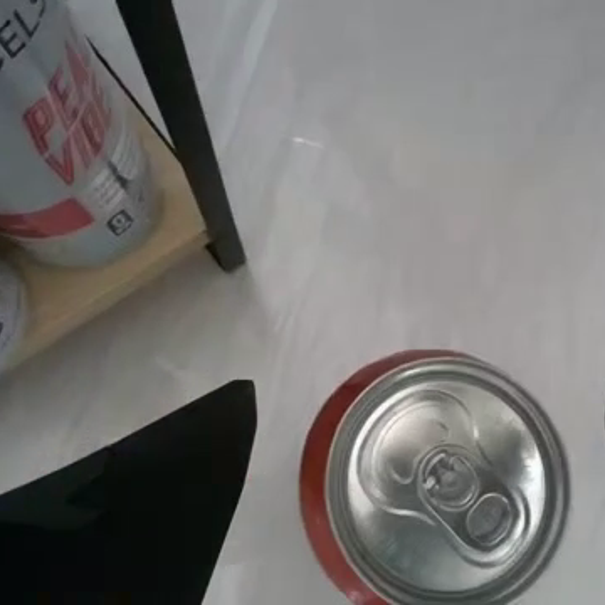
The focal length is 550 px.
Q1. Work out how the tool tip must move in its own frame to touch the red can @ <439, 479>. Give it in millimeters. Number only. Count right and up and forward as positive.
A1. (3, -16, -3)

